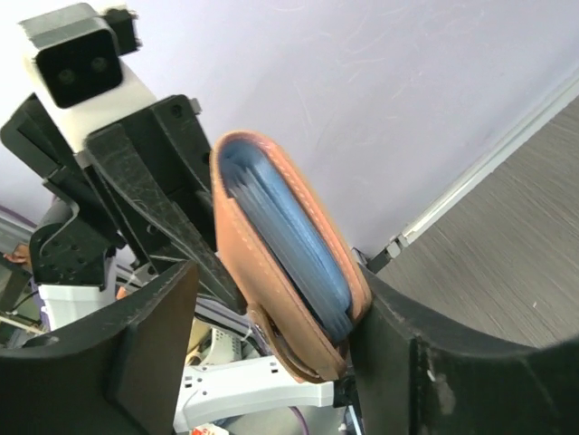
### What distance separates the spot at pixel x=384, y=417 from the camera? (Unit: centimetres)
About 9.5 cm from the camera.

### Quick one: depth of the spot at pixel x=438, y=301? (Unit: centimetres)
It's roughly 58.8 cm from the lens.

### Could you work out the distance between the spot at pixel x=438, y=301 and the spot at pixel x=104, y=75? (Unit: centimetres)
Just about 53.6 cm.

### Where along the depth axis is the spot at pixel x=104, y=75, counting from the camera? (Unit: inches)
Approximately 8.3 in.

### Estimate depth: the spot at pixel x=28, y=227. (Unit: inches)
Somewhere near 25.1 in.

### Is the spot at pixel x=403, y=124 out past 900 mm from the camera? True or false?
False.

